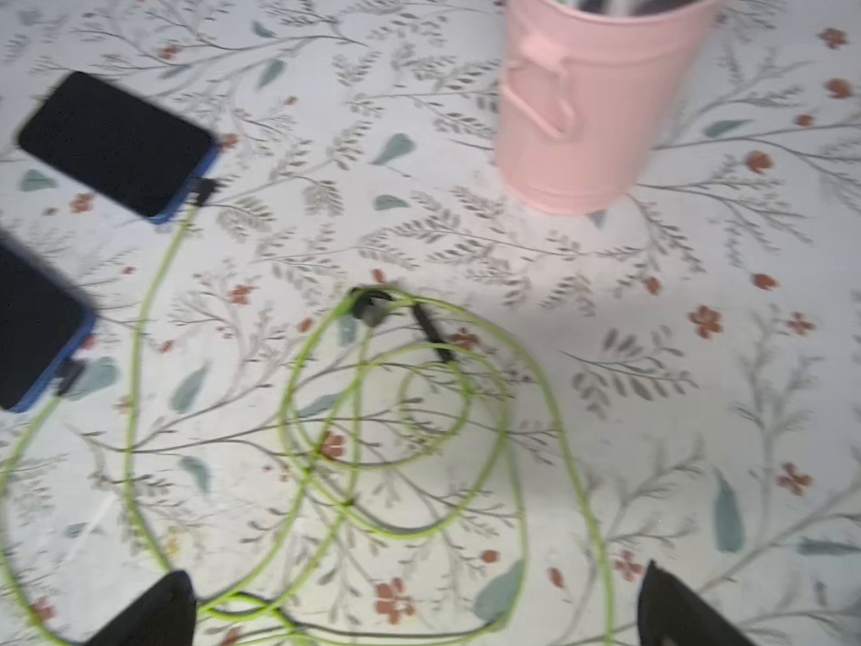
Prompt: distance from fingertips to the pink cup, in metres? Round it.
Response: 0.19m

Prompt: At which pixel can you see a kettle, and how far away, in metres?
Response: I'd need a view that shows the kettle, and this one doesn't.

